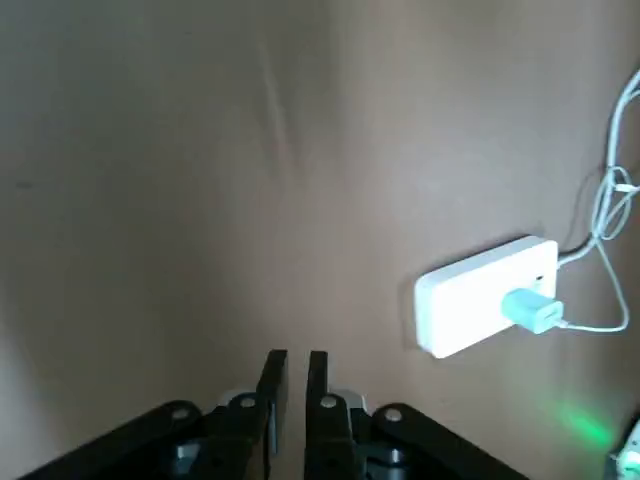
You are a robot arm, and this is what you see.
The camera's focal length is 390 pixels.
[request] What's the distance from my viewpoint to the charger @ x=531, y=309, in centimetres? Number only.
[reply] 39.3
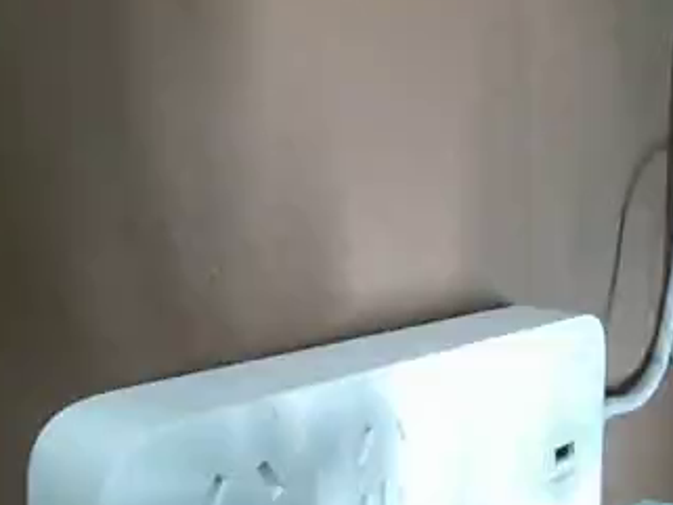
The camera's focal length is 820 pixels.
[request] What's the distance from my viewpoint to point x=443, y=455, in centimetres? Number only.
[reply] 19.8
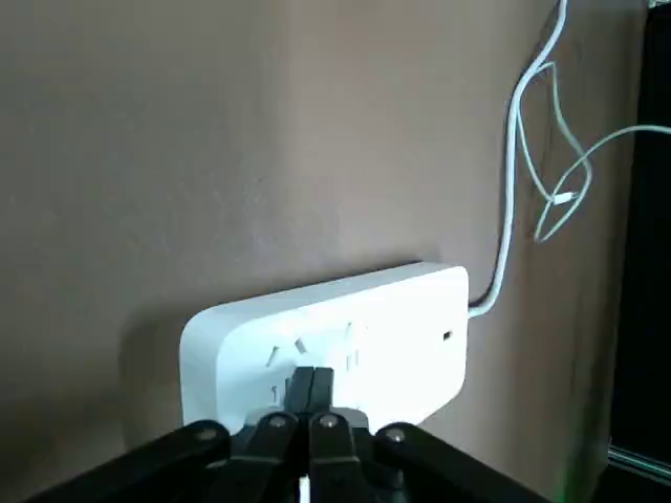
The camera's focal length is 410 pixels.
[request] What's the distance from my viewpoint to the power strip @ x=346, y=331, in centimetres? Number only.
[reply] 17.8
